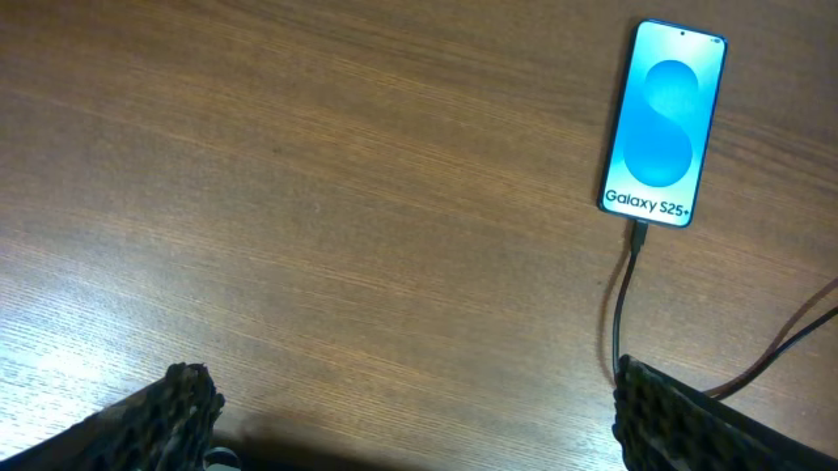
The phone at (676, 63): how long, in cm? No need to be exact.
16 cm
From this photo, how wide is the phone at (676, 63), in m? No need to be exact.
0.07 m
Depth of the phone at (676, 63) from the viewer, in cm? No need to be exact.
34 cm
